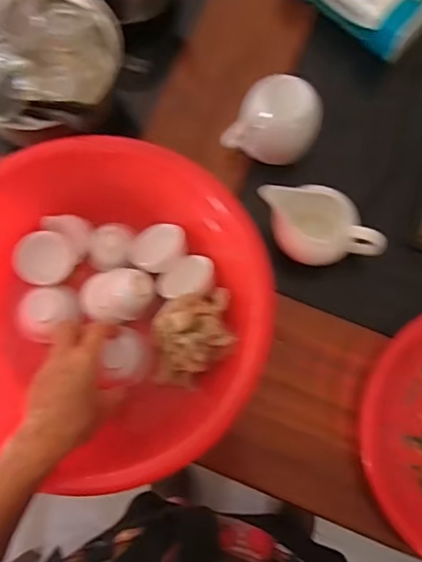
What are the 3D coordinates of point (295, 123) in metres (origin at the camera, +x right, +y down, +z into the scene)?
(0.084, -0.154, 0.539)

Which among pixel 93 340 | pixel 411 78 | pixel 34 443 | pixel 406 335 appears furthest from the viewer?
pixel 411 78

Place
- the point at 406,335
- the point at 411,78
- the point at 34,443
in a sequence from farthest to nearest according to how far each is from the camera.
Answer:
the point at 411,78 > the point at 406,335 > the point at 34,443

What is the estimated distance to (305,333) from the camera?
0.534 meters

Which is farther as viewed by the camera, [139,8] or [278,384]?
[139,8]

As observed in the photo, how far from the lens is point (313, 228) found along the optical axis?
0.526 metres

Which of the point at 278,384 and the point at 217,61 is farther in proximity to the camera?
the point at 217,61

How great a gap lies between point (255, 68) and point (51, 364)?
1.347ft

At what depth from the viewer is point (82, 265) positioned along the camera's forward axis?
54.0 centimetres

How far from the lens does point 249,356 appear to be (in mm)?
435

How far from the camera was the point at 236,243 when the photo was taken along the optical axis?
473 millimetres

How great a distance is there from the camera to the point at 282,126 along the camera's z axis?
54.2cm

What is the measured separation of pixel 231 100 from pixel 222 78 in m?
0.031

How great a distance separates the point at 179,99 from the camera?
1.963 ft

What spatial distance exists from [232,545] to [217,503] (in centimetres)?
77.5

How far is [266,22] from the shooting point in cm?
64.4

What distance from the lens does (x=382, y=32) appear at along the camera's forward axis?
590 mm

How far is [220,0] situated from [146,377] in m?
0.446

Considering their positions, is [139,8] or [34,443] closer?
[34,443]

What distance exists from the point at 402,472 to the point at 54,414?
1.034 ft

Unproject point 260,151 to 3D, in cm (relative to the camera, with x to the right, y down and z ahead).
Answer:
(5.1, -13.4, 56.8)

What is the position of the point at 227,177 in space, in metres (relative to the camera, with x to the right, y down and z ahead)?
(0.018, -0.112, 0.593)

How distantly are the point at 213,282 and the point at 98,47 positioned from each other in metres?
0.255
